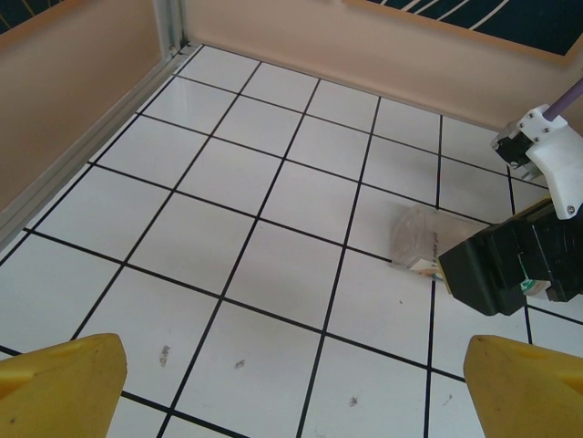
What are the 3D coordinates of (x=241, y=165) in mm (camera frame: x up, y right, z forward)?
(67, -58, 439)

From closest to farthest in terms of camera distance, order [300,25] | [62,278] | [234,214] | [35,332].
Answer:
[35,332] < [62,278] < [234,214] < [300,25]

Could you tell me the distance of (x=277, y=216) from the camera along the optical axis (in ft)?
1.315

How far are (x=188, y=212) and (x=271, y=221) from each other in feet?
0.297

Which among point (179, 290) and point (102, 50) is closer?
point (179, 290)

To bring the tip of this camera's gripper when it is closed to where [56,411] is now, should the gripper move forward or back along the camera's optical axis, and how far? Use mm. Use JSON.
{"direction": "back", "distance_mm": 25}

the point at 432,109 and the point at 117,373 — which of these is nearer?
the point at 117,373

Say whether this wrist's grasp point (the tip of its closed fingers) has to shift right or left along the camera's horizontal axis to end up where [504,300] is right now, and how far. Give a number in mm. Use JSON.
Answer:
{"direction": "right", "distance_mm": 151}

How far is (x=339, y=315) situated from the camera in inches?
13.44

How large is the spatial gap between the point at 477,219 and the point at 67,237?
0.458 metres

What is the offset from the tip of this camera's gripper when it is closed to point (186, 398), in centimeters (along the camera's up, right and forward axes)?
(-10.5, -8.3, 18.8)

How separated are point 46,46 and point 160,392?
0.384m

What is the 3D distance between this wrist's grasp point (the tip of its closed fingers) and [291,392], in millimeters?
228

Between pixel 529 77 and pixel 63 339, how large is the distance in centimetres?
66.2

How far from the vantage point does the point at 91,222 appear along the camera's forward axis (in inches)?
14.30

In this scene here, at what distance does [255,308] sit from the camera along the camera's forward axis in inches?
13.14

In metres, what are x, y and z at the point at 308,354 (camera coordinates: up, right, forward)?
(-0.117, 0.016, 0.315)

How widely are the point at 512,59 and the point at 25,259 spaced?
651 mm

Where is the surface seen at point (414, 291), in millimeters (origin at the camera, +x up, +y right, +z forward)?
(-72, 127, 368)

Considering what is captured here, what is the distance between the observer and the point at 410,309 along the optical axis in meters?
0.355

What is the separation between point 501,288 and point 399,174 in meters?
0.241

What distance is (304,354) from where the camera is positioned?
1.033 feet

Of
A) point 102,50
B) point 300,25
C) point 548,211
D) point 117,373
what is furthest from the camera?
point 300,25

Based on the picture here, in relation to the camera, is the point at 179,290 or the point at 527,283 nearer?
the point at 527,283

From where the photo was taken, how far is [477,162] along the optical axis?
0.506 meters

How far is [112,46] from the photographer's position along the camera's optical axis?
492 mm

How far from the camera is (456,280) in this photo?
0.280 metres
